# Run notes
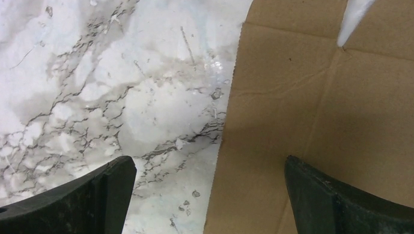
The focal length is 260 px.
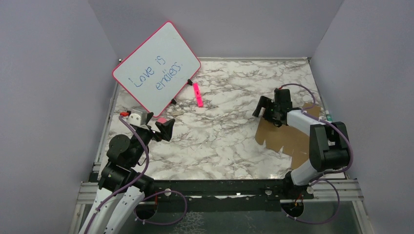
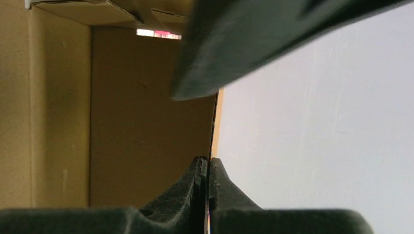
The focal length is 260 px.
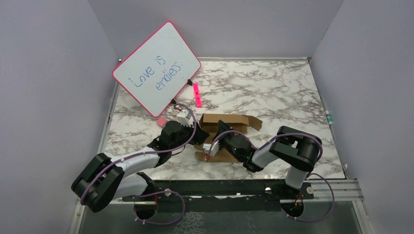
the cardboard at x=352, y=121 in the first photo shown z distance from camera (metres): 0.132
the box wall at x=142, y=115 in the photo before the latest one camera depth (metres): 0.186
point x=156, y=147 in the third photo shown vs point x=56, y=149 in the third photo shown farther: point x=156, y=147 in the third photo shown
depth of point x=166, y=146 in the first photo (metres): 0.180
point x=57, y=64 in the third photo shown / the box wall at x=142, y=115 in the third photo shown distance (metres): 0.059
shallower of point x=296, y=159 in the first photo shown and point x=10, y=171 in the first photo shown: point x=296, y=159 in the first photo shown
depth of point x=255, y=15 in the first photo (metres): 0.139
